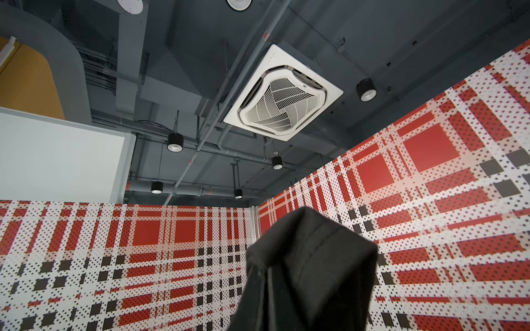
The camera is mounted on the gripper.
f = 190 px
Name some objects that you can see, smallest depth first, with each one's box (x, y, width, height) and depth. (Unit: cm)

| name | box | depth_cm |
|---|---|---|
| white ceiling air conditioner | [224, 44, 119, 97] | 185.1 |
| black ceiling light | [356, 78, 21, 24] | 188.8 |
| black ceiling light | [167, 132, 17, 21] | 209.0 |

